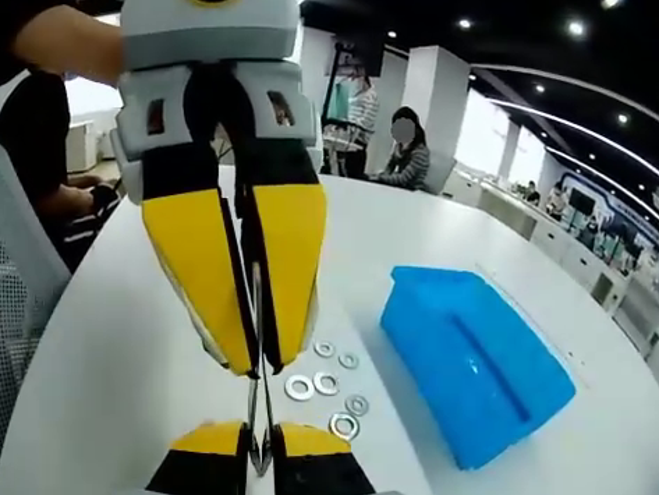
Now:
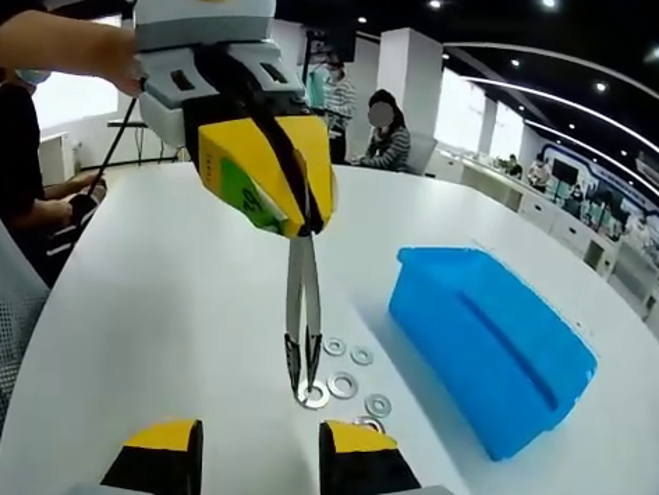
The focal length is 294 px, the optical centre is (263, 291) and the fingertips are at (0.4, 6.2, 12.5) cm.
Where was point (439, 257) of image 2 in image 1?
[432, 277]
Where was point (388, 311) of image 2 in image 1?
[379, 323]
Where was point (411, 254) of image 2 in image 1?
[404, 272]
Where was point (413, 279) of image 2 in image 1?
[404, 296]
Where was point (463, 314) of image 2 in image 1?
[450, 332]
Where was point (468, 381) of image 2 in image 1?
[444, 393]
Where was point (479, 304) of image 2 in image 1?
[468, 325]
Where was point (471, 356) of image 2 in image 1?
[447, 370]
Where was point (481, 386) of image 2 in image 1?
[454, 399]
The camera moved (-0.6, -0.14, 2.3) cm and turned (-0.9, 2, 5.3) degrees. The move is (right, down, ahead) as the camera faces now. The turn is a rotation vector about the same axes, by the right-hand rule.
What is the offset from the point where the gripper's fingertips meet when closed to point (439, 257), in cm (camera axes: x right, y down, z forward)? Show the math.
In image 1: (432, 277)
Lens distortion: too large to triangulate
Estimated depth ≈ 21.5 cm
Right of the camera ≈ 14.8 cm
Down from the camera ≈ -2.8 cm
From the fingertips = (right, down, depth) − fingertips = (14.8, -2.8, 21.5) − (0.4, 6.2, 12.5) = (14.4, -9.0, 9.0) cm
Would the fingertips close on that exact spot? no
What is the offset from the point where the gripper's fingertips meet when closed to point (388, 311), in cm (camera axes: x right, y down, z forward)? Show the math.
In image 1: (379, 323)
Lens distortion: small
Corrected for the turn = (379, 323) rotated by (0.9, -2, -5.3) degrees = (369, 308)
Parallax in x = 369 − 388 = -19 px
Pixels from centre = 369 − 263 = 106 px
Depth = (focal length × move right − pixels from centre × move ahead) / parallax = (294 × (-0.6) − 106 × 2.3) / (-19) = (-176.4 − 243.8) / (-19) = -420.2 / (-19) = 22.1 cm
Right of the camera ≈ 10.0 cm
Down from the camera ≈ 1.6 cm
From the fingertips = (right, down, depth) − fingertips = (10.0, 1.6, 22.1) − (0.4, 6.2, 12.5) = (9.6, -4.6, 9.6) cm
Would the fingertips close on that exact spot? no
